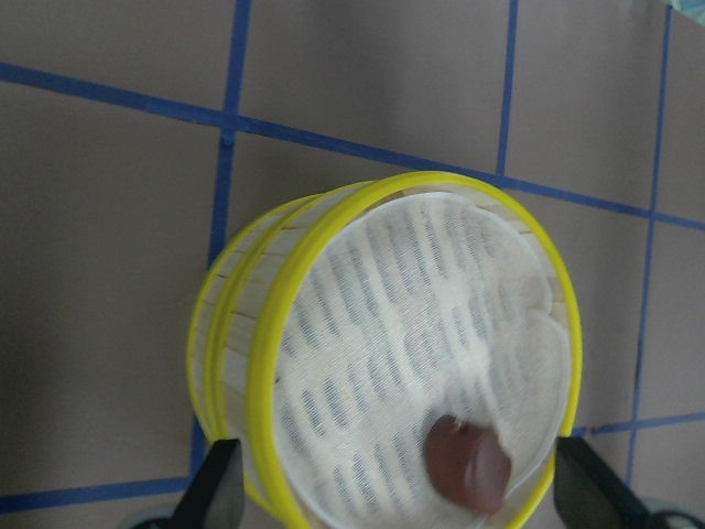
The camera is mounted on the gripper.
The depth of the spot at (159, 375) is 32.1 centimetres.
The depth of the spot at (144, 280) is 31.4 centimetres.
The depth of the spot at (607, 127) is 52.4 centimetres.
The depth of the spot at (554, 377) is 33.6 centimetres.
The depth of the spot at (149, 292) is 31.6 centimetres.
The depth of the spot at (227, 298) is 27.4 centimetres.
